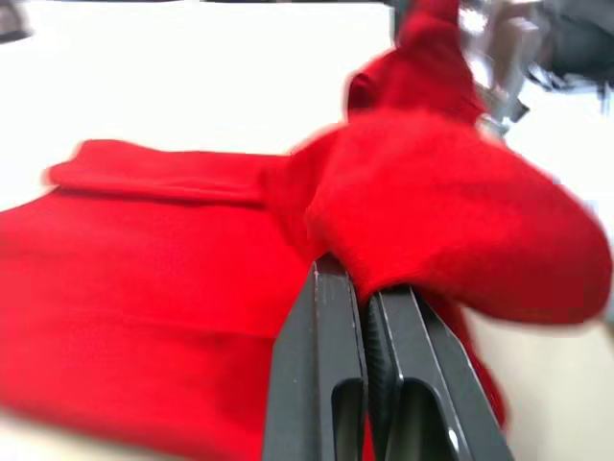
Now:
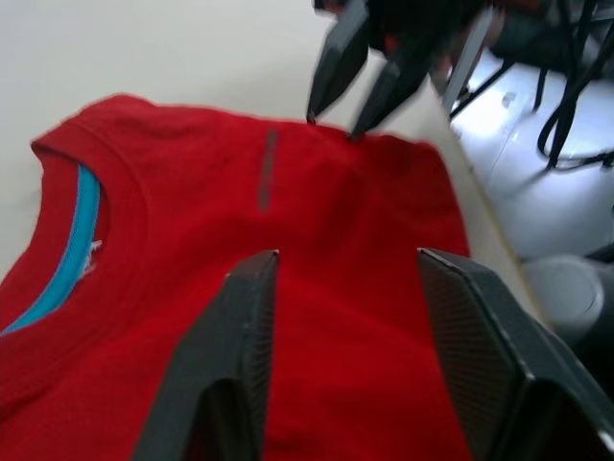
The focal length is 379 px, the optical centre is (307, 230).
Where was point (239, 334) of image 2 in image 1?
on the gripper
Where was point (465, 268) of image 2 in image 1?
on the gripper
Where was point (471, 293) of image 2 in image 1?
on the gripper
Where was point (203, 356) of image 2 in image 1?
on the gripper
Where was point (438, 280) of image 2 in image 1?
on the gripper
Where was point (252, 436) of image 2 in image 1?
on the gripper
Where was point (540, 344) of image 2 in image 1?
on the gripper
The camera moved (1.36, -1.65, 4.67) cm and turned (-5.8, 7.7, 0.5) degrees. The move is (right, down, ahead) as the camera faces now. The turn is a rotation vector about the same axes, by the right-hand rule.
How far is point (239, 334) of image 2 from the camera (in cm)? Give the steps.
Match in image 1: it moves with the camera, so can't triangulate
Estimated depth ≈ 6.2 cm
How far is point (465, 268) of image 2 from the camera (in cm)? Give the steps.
Match in image 1: it moves with the camera, so can't triangulate
Estimated depth ≈ 7.4 cm
